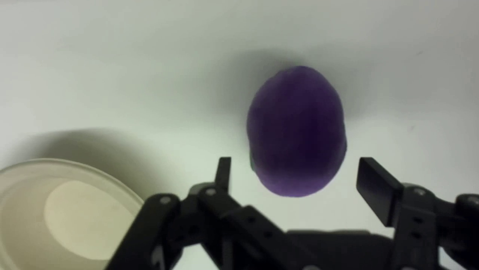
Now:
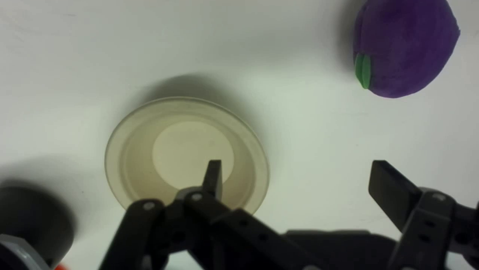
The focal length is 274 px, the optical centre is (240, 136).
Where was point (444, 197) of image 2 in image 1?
on the gripper
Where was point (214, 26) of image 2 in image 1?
[119, 79]
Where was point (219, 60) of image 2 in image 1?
[125, 118]
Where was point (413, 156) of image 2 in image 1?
hidden
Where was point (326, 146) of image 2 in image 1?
hidden
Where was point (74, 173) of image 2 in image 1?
out of view
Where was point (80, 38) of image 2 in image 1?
out of view
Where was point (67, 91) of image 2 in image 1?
out of view
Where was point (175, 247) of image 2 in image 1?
on the gripper
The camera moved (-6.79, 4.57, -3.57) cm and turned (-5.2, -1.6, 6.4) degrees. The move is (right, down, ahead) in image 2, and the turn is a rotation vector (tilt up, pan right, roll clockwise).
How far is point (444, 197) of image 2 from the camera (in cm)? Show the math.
Match in image 1: it moves with the camera, so can't triangulate
Depth by eye: about 11.5 cm
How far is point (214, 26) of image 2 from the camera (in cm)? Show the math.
Match in image 1: (119, 79)
Lens distortion: small
With the camera's turn undone = (119, 79) rotated by (5.2, 1.6, -6.4) degrees = (119, 67)
Disparity in x = 119 - 214 = -95 px
Pixels from centre = 119 - 240 = -121 px
Depth = (focal length * move right - pixels from centre * move ahead) / disparity = (274 * (-6.79) - (-121) * (-3.57)) / (-95) = (-1860.46 - 431.97) / (-95) = -2292.43 / (-95) = 24.1 cm
